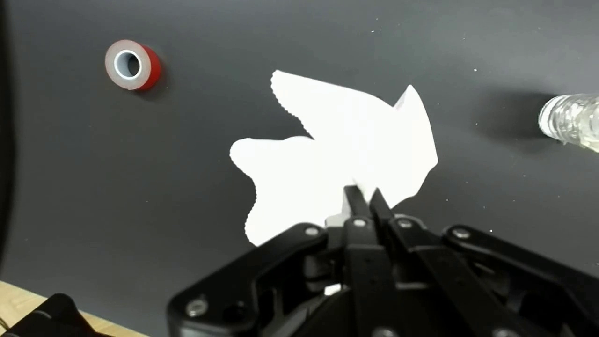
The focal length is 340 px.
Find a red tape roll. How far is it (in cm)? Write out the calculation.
Pixel: (125, 49)
Edges: (124, 88), (140, 44)
Apparent size = sqrt((140 - 124)**2 + (88 - 44)**2) = 47 px
True size ~ 5.2 cm
Distance = focal length * true size / apparent size = 340 * 5.2 / 47 = 37.6 cm
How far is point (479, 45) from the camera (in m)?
0.375
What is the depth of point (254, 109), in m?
0.406
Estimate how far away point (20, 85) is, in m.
0.417
